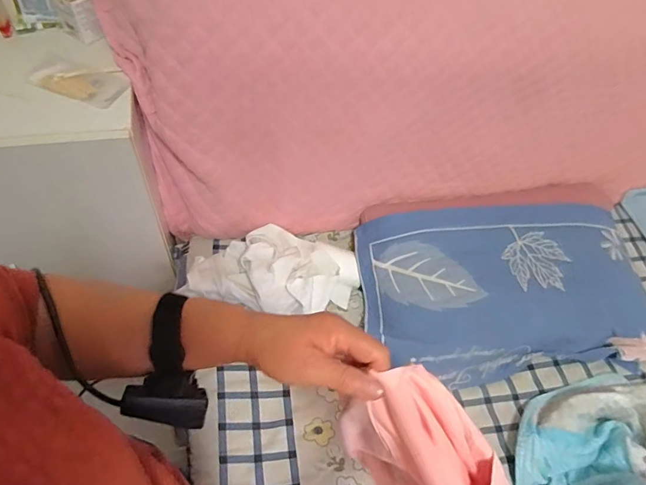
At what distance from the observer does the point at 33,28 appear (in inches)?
29.87

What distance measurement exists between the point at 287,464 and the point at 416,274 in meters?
0.470

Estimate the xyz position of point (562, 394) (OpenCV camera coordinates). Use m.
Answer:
(0.529, 0.336, 0.971)

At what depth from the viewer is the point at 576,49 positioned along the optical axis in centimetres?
83.0

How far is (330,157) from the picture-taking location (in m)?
0.889

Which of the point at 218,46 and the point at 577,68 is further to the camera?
the point at 577,68

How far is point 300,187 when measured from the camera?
93.1 centimetres

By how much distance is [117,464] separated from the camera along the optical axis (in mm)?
241

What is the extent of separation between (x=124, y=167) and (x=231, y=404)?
49.8 cm

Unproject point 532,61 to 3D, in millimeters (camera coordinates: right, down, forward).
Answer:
(391, -339, 818)

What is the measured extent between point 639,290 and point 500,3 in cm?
76.2

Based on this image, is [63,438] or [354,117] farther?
[354,117]

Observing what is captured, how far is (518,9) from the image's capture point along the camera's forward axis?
0.751 meters

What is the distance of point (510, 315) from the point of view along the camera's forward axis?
0.949 meters

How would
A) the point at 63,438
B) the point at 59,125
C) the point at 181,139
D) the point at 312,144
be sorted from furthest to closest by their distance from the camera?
1. the point at 312,144
2. the point at 181,139
3. the point at 59,125
4. the point at 63,438

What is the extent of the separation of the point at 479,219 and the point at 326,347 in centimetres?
78.6

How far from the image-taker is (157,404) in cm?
34.2

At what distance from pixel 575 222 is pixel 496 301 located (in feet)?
1.047

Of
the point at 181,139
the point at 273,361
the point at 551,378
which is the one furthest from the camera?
the point at 551,378

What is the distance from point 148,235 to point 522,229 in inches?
33.32

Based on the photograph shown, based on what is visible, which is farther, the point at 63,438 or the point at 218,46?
the point at 218,46

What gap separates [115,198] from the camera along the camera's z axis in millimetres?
746

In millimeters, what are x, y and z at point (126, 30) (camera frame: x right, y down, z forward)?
(-330, -355, 696)
